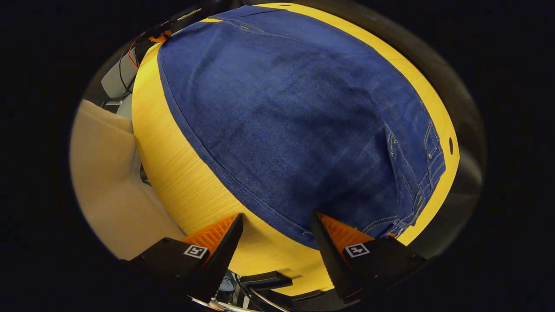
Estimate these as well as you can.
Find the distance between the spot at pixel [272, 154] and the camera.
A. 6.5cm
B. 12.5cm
B

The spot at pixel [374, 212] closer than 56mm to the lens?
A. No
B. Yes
A

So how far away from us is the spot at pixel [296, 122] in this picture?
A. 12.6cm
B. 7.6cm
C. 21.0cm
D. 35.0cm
A

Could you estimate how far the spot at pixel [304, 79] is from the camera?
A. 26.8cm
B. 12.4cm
B

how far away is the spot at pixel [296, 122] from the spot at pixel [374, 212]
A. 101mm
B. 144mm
B

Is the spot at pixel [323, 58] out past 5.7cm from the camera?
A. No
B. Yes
B

